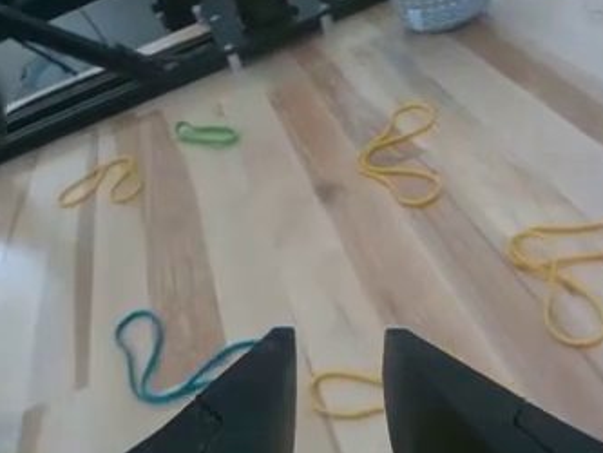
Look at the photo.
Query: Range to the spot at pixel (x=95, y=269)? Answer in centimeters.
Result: 44.2
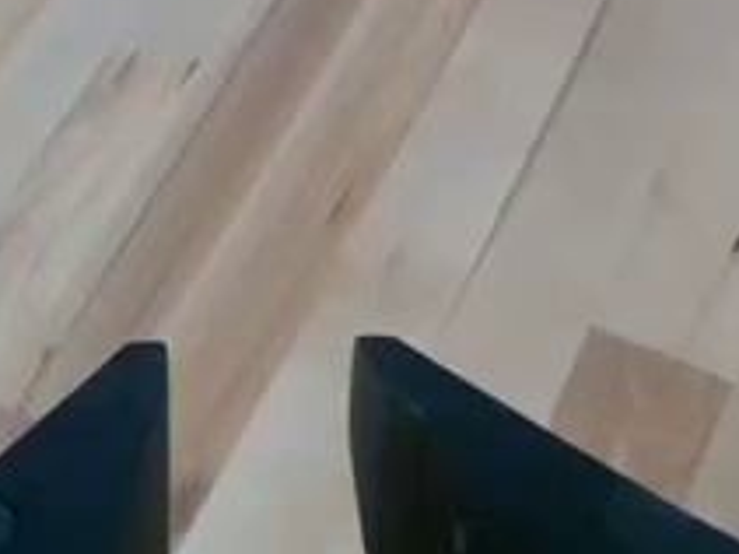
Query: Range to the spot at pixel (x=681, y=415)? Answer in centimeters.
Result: 38.9
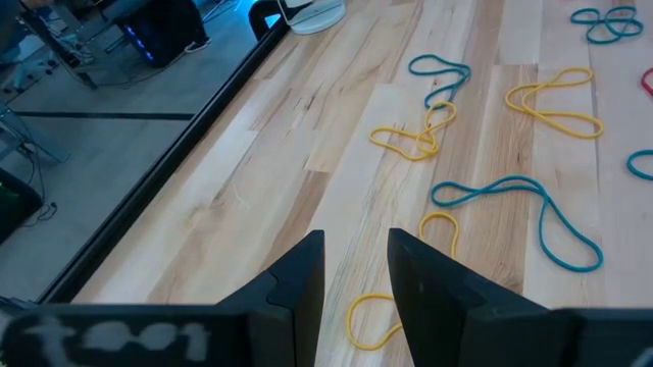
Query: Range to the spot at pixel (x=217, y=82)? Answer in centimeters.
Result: 246.6
